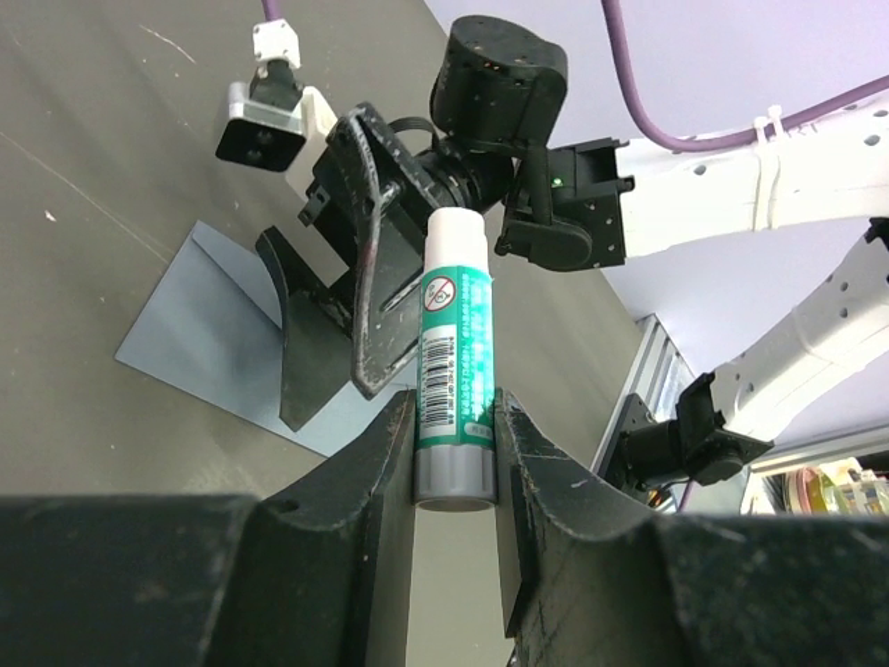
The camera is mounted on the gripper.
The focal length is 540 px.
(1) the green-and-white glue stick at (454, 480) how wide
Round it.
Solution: 2 cm
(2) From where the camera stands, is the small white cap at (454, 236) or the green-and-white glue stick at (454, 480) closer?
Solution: The green-and-white glue stick
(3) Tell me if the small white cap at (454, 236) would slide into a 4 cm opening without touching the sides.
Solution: Yes
